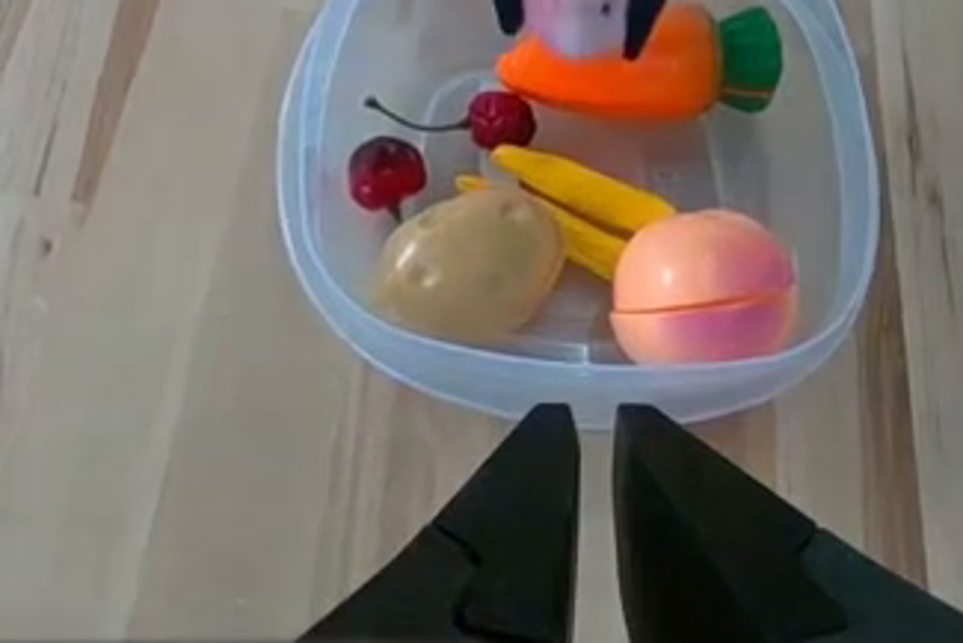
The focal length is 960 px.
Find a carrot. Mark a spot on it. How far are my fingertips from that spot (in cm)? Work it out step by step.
Where the fingertips would meet: pixel (612, 456), depth: about 11.0 cm
Carrot: pixel (709, 60), depth: about 30.5 cm
Ahead = object depth - fingertip depth = 30.5 - 11.0 = 19.5 cm
Right of the fingertips: about 4.9 cm
Down from the fingertips: about -9.2 cm
Straight-line distance = sqrt(ahead^2 + right^2 + down^2) = sqrt(19.5^2 + 4.9^2 + (-9.2)^2) = 22.1 cm
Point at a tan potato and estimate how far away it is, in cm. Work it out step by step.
Position in the image: (466, 274)
Edge pixels: (433, 337), (506, 191)
Apparent span = sqrt((506 - 433)^2 + (337 - 191)^2) = 163 px
Real span: about 4.7 cm
Depth = focal length * real span / apparent span = 960 * 4.7 / 163 = 27.7 cm
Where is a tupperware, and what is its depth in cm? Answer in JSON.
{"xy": [407, 42], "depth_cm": 35.0}
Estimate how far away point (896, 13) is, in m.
0.38
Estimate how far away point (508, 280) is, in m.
0.27
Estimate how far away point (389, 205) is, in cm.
30.5
